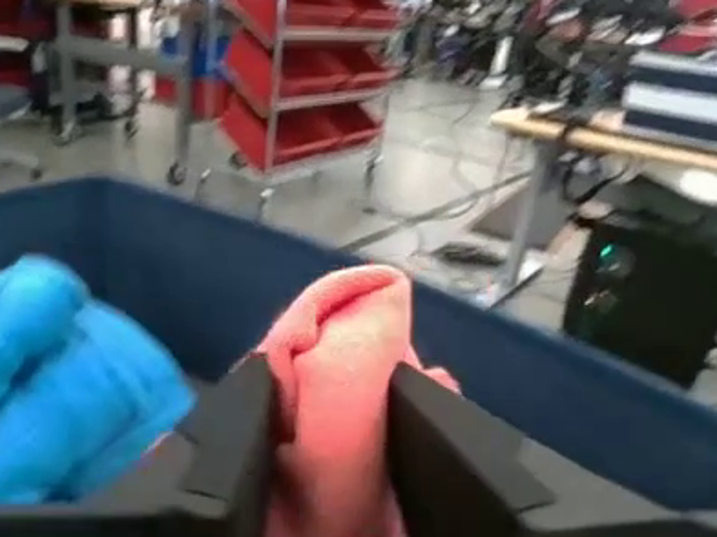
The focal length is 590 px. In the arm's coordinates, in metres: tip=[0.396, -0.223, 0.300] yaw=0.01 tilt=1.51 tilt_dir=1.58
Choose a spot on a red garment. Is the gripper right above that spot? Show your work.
Red garment: pixel (338, 388)
Where the gripper would land: (332, 382)
Gap right in the picture ≈ 0.000 m
Gap up in the picture ≈ -0.011 m
Picture right, in the arm's axes = (cos(yaw), sin(yaw)) = (cos(0.01), sin(0.01)) = (1.000, 0.010)
Picture up, in the arm's axes = (-sin(yaw), cos(yaw)) = (-0.010, 1.000)
Move = gap right · picture right + gap up · picture up = 0.000 · (1.000, 0.010) + (-0.011) · (-0.010, 1.000) = (0.000, -0.011) m
Goal = tip + move = (0.396, -0.223) + (0.000, -0.011) = (0.396, -0.234) m
Distance to move = √(0.000² + (-0.011)²) = 0.011 m
Lined up (within 0.02 m)? 0.011 < 0.02, so yes
